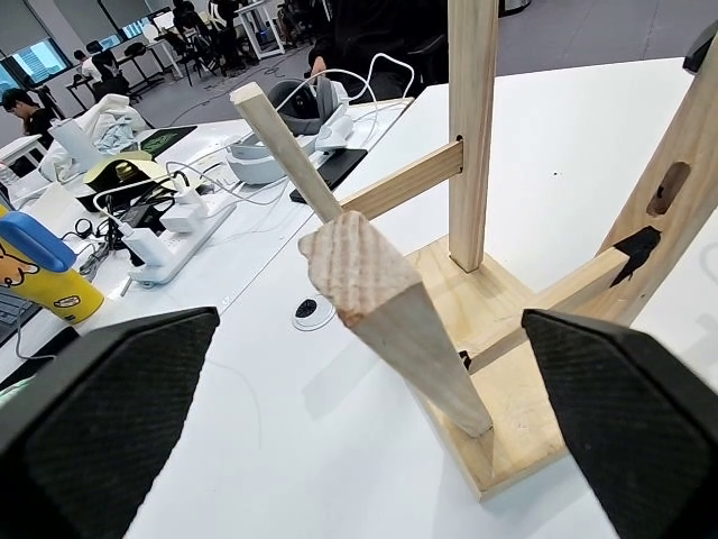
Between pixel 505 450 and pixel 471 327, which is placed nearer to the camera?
pixel 505 450

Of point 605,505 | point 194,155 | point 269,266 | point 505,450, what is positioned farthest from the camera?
point 194,155

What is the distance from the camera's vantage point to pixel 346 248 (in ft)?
0.268

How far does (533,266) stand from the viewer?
13.85 inches

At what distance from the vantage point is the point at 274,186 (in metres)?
0.680

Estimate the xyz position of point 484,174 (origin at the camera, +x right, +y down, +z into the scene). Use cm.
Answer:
(8.2, -8.3, 23.6)

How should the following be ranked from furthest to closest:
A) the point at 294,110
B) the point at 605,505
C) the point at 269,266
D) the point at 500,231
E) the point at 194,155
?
the point at 194,155, the point at 294,110, the point at 269,266, the point at 500,231, the point at 605,505

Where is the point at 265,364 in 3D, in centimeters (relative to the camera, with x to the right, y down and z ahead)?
(-11.3, 7.8, 38.0)

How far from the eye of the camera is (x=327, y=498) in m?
0.269

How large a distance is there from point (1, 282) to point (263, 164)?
442 mm

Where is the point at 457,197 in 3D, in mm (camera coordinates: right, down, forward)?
(70, -76, 262)

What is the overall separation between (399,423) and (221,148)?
36.28 inches

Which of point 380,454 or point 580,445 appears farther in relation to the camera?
point 380,454

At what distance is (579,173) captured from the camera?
423 mm

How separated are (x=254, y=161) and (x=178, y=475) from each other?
1.833ft

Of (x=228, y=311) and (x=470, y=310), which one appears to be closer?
(x=470, y=310)

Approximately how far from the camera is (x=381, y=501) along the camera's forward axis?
256 mm

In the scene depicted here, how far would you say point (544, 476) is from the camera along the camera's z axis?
234mm

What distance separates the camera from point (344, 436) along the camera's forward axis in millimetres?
298

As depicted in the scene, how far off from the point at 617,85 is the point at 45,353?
3.233 ft

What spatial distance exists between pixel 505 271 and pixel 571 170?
0.208 metres

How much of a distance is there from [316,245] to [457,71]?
0.696 ft

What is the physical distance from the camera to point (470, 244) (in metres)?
0.319
